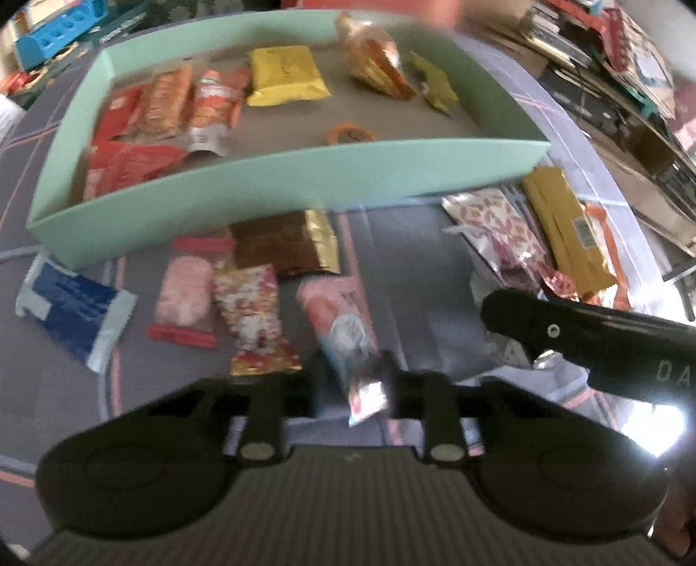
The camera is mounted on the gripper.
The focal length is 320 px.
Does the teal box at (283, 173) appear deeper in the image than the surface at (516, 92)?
No
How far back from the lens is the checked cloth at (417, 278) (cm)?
20.4 cm
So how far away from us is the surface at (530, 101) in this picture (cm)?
35.6 cm
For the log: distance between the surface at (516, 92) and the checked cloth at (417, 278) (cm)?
35.9 cm
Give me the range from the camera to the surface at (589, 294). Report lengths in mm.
210 mm
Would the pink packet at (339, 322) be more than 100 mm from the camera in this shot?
Yes
